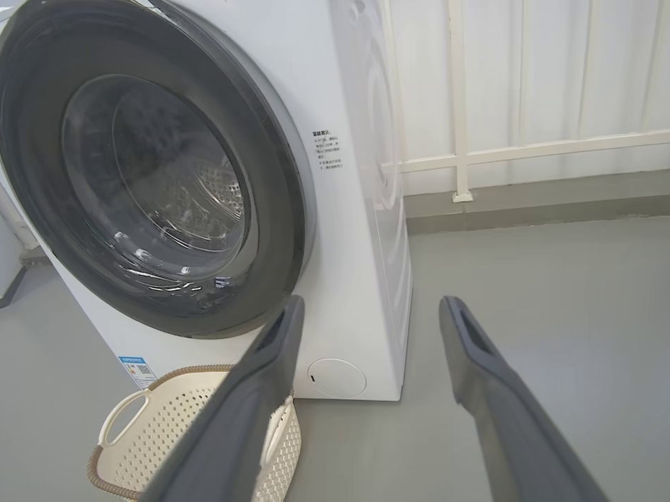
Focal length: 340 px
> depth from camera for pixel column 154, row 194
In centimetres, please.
53.8
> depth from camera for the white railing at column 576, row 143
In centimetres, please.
96.9
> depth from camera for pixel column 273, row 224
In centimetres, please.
42.1
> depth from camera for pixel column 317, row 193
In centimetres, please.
42.5
